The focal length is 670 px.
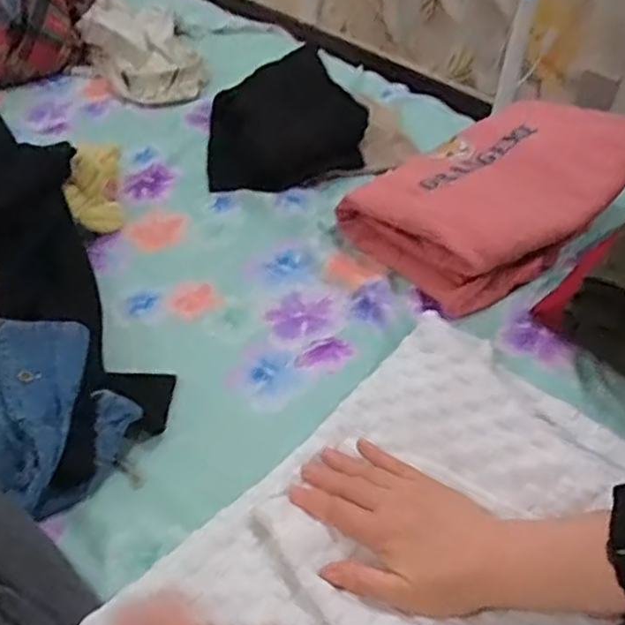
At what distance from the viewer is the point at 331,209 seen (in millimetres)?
793

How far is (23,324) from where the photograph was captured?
0.56m

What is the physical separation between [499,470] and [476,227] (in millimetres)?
268

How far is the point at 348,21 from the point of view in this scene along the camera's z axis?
2193mm

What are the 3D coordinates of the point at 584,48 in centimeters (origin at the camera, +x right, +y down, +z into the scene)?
(61.4, -59.5, 161.5)

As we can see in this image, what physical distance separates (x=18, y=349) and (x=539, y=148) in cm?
58.1

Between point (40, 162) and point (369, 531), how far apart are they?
536mm

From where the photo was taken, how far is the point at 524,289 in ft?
2.29

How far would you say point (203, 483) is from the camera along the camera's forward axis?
0.54 meters

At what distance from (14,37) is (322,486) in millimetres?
891

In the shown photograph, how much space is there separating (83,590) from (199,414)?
0.608ft

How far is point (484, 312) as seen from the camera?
0.67 m

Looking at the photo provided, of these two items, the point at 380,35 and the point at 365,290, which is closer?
the point at 365,290

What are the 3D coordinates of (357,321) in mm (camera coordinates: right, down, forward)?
(44, 10, 665)

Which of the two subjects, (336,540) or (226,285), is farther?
(226,285)

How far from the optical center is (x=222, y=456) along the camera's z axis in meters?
0.56

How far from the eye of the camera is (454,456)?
523mm

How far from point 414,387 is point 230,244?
1.034 feet

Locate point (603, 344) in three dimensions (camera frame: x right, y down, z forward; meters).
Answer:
(0.264, 0.030, 0.626)

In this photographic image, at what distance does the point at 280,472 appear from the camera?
0.53 m

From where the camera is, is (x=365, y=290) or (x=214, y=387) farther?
(x=365, y=290)

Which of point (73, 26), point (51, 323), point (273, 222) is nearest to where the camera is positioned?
point (51, 323)

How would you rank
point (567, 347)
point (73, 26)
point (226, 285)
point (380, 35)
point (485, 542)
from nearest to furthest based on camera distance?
point (485, 542) → point (567, 347) → point (226, 285) → point (73, 26) → point (380, 35)
